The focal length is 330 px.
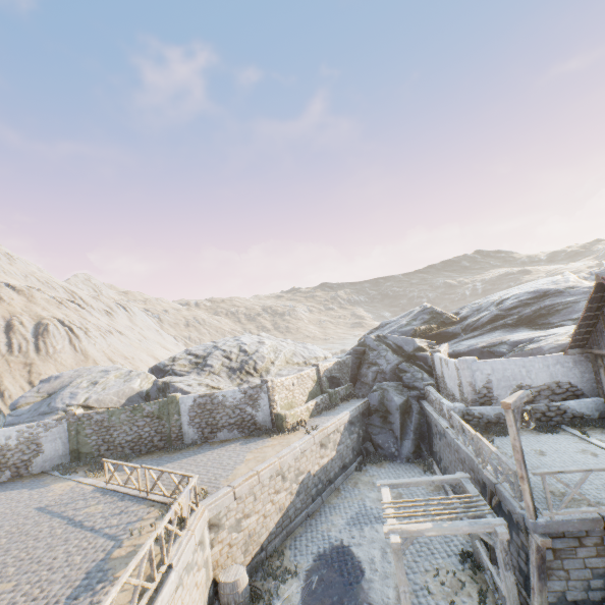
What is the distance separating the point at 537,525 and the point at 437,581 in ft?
16.0

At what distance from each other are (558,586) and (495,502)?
102 inches

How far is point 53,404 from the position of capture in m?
22.0

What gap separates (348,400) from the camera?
25247 mm

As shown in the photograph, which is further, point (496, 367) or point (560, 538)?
point (496, 367)

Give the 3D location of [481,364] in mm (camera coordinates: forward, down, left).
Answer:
(15501, 2976, -8491)

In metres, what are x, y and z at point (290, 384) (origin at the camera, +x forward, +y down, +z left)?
(22.44, 5.73, 0.80)

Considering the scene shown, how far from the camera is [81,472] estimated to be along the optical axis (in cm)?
1821

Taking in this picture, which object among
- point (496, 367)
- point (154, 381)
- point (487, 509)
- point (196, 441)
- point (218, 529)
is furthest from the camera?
point (154, 381)

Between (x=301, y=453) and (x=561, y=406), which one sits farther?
(x=301, y=453)

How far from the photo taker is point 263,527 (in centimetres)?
1369

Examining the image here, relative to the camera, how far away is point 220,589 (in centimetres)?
1094

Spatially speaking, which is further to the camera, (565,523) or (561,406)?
(561,406)

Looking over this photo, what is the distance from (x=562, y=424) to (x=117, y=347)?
56620 millimetres

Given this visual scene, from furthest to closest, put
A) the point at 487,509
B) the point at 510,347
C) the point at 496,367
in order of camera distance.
the point at 510,347, the point at 496,367, the point at 487,509

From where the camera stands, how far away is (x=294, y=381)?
2290 cm

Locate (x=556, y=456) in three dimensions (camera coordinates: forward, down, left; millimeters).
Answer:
(11386, 5426, -8877)

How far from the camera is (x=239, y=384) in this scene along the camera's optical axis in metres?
26.0

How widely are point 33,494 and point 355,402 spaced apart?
19.3 m

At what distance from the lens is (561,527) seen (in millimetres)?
8111

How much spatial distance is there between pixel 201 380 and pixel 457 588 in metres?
19.4

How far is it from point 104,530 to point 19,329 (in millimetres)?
45687

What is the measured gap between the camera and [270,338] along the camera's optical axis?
38.2m
